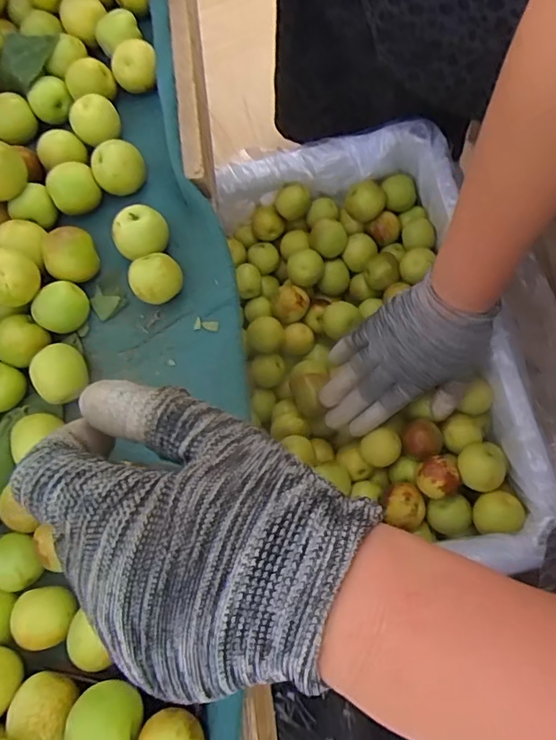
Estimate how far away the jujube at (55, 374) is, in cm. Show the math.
Endpoints: (59, 342), (59, 405)
Physical size ≈ 4.2 cm
Size in pixels = 405 - 342 = 63 px
Focal length ≈ 530 px
Depth = focal length · physical size / size in pixels = 530 · 4.2 / 63 = 35.3 cm
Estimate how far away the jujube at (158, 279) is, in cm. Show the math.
Endpoints: (127, 278), (183, 278)
Physical size ≈ 3.8 cm
Size in pixels = 183 - 127 = 56 px
Depth = focal length · physical size / size in pixels = 530 · 3.8 / 56 = 36.0 cm
